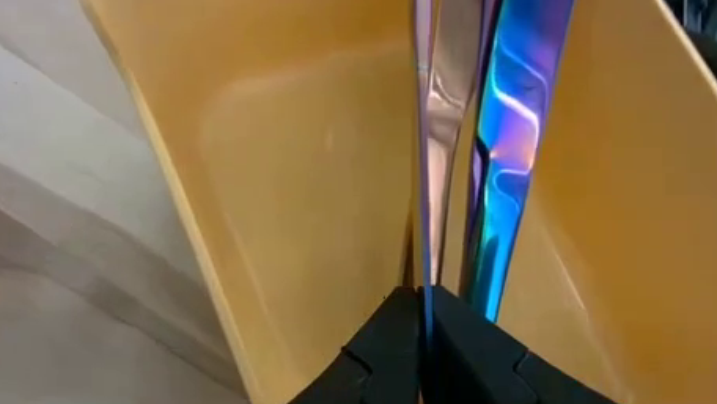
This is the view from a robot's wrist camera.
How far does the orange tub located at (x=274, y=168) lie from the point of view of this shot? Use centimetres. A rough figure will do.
Approximately 19 cm
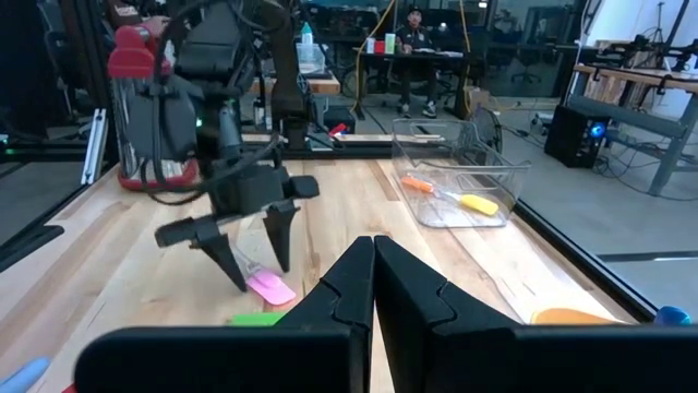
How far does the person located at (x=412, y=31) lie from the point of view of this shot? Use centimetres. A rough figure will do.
Approximately 364 cm
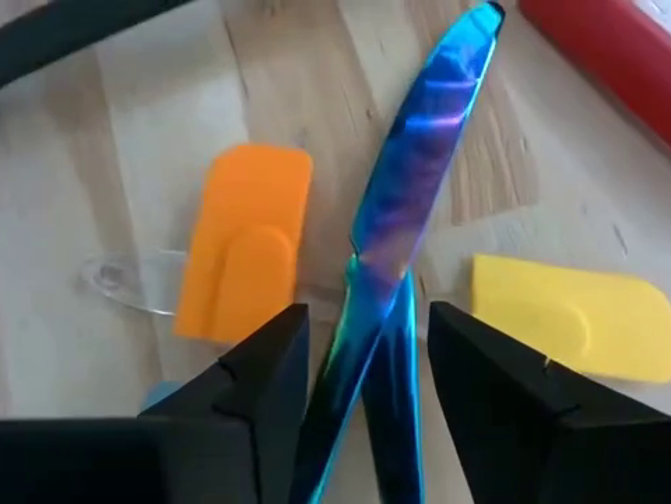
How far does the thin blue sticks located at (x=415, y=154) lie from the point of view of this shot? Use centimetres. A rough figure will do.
Approximately 13 cm
